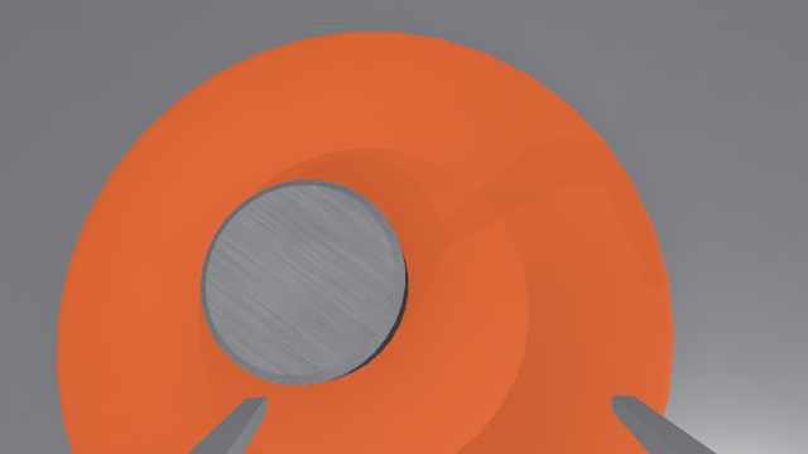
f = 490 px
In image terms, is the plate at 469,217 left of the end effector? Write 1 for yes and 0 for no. 0
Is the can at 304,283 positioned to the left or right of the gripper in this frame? left
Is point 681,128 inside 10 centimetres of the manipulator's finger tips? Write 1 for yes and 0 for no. 0
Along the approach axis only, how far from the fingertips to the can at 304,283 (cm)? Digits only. 5.9
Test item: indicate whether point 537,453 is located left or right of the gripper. right
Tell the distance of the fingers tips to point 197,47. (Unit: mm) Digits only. 236
